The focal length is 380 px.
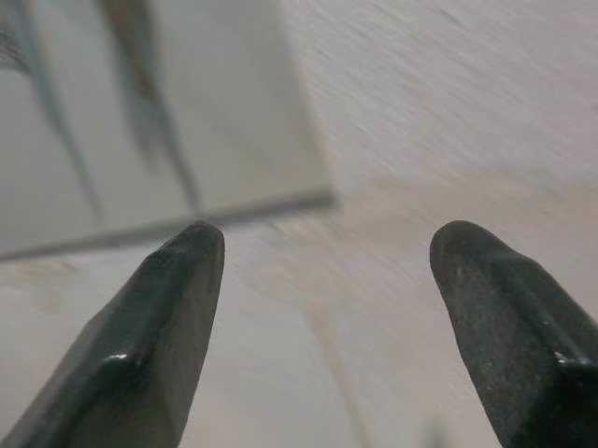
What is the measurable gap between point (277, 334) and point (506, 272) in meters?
0.157

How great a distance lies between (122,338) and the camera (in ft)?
0.184

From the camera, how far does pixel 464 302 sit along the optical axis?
82 millimetres

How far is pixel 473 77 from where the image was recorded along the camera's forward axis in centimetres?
12.5

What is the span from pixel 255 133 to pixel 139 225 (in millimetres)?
91

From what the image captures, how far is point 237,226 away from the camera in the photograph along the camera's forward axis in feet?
0.604

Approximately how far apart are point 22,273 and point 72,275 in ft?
0.179

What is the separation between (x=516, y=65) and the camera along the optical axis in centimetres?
12.0

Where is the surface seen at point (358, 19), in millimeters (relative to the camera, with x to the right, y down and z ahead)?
(20, -68, 129)

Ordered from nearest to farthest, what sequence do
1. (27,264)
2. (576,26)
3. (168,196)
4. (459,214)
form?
(576,26), (459,214), (168,196), (27,264)

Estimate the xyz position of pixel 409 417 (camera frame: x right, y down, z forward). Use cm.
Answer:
(5.8, 10.4, 19.9)

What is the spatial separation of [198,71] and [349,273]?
108 mm

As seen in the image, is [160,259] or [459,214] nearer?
[160,259]

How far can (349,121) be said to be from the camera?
14.5cm

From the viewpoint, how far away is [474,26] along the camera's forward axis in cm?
11.9

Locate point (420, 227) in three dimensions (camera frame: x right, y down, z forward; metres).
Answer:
(0.049, 0.003, 0.154)

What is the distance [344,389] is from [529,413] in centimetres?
16.0

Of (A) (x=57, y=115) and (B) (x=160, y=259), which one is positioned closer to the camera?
(B) (x=160, y=259)

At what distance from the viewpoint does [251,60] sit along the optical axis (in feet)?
0.477

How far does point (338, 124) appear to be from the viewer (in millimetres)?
147

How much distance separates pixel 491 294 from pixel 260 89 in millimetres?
114

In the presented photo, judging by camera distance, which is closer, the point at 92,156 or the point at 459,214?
the point at 459,214

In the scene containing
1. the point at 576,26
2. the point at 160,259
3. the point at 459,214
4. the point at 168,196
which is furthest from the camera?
the point at 168,196
